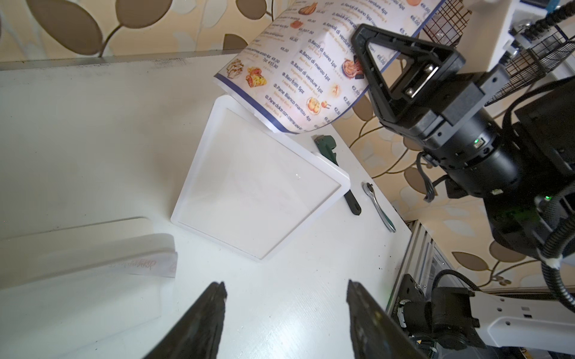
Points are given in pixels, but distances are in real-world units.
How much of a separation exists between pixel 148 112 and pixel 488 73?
1.514ft

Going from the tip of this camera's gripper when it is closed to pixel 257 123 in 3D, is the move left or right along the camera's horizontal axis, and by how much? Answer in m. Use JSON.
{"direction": "left", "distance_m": 0.028}

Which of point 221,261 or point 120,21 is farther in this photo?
point 120,21

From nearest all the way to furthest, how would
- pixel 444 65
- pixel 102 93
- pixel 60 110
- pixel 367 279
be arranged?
pixel 444 65 < pixel 60 110 < pixel 102 93 < pixel 367 279

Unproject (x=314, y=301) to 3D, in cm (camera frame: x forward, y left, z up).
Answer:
(37.3, -5.2, -21.5)

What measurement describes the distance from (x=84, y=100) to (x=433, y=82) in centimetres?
48.1

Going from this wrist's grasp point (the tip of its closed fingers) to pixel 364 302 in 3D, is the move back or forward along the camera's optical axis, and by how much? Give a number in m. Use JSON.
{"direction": "back", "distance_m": 0.017}

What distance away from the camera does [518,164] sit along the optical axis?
0.647 feet

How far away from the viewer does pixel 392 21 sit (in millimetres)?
184

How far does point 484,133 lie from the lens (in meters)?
0.189

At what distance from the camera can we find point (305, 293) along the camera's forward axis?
37.2 cm

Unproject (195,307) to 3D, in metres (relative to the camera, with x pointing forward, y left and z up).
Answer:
(0.075, 0.034, -0.045)

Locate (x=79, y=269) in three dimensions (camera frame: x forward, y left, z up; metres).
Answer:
(0.092, 0.095, -0.039)

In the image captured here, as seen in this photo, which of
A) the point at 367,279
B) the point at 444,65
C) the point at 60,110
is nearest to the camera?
the point at 444,65

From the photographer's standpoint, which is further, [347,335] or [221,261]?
[347,335]

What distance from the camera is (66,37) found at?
0.324 meters

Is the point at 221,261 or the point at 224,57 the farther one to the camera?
the point at 224,57

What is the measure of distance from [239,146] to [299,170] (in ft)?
0.228

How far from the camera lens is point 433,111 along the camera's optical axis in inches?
6.63

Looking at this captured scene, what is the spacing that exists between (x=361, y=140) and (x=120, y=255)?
0.701 meters

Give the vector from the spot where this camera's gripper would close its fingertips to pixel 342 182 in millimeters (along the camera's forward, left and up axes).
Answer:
(134, -64, 46)

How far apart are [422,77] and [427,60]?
0.013 metres

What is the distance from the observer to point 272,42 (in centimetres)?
19.7

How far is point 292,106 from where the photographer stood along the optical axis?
0.620 ft

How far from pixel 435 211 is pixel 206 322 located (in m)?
0.755

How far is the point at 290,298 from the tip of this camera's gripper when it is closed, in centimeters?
29.9

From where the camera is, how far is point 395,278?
50.6 centimetres
